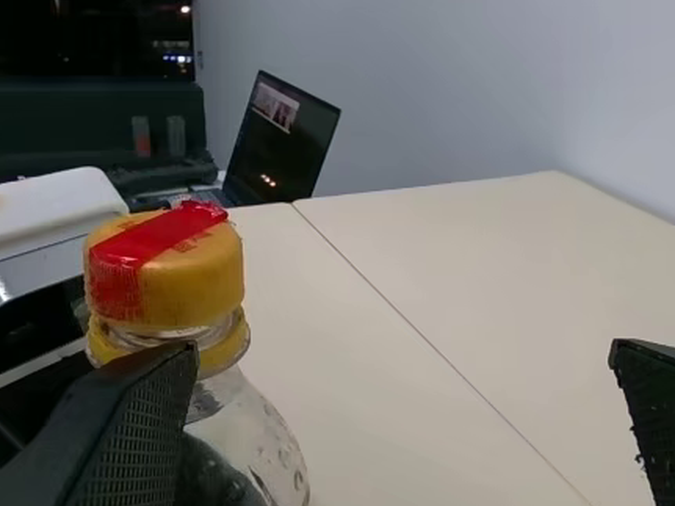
<question>The point at (202, 389) — depth (mm)?</question>
<answer>123 millimeters</answer>
<question>What's the camera depth reading for the point at (216, 221) (mm)?</question>
<answer>118 millimeters</answer>
<question>Estimate, in the real 3D scene, the distance from the point at (111, 373) to the point at (501, 400). Give it in mm.</question>
<answer>382 millimeters</answer>
<question>what depth is the point at (224, 329) at
Give it in mm.</question>
<answer>113 millimeters</answer>
<question>Depth estimate for the point at (501, 400), please. Give it in mm.</question>
<answer>424 millimeters</answer>
